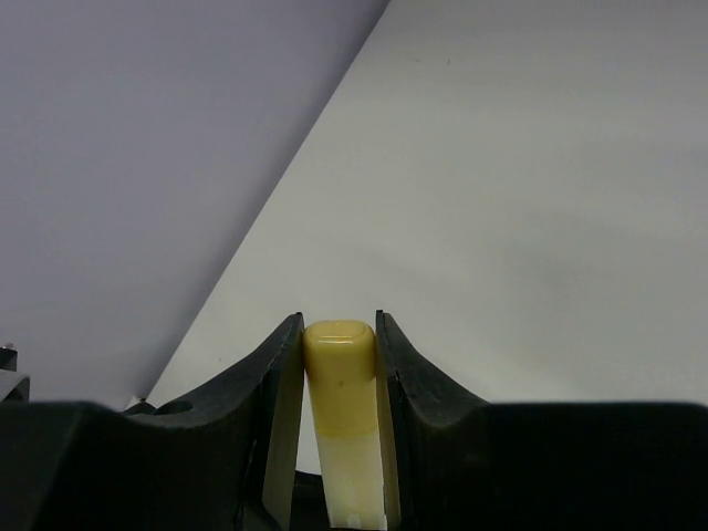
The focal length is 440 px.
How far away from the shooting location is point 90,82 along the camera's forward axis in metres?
0.468

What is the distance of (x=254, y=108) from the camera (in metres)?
0.582

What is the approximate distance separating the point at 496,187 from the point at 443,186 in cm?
5.5

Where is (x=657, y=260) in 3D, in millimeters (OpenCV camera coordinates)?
(187, -5, 268)

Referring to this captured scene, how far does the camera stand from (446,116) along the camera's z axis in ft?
1.458

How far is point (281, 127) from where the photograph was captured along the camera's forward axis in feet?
2.011

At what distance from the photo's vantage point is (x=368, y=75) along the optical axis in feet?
1.883

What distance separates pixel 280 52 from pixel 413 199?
1.015 ft

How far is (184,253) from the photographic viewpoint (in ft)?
1.935

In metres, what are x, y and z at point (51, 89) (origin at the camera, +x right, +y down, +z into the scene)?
(-0.317, -0.187, 0.450)

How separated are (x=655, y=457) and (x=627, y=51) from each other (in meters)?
0.409

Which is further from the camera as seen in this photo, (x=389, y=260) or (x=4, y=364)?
(x=389, y=260)

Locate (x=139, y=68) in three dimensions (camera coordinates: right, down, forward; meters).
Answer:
(-0.245, -0.227, 0.490)

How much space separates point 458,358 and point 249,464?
276 mm

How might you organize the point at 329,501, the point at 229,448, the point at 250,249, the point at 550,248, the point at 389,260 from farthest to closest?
the point at 250,249 → the point at 389,260 → the point at 550,248 → the point at 329,501 → the point at 229,448

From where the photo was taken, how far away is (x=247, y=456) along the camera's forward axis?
6.8cm

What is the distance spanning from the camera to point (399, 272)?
1.312ft

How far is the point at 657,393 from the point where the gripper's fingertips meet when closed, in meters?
0.203

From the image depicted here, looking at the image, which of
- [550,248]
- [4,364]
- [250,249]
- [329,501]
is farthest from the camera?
[250,249]

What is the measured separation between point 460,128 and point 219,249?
36.9 centimetres

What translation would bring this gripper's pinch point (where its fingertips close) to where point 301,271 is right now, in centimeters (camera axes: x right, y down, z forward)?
(-5.7, -1.6, 34.5)

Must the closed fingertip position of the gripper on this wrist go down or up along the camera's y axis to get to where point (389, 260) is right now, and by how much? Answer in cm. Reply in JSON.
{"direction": "up", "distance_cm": 2.7}

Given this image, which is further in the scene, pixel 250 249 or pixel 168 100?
pixel 250 249

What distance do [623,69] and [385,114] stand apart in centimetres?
25.0

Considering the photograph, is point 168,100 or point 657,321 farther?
point 168,100

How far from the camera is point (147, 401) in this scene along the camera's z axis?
23.52 inches

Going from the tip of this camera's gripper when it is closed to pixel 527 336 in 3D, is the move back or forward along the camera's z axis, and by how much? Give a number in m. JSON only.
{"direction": "forward", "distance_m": 0.152}
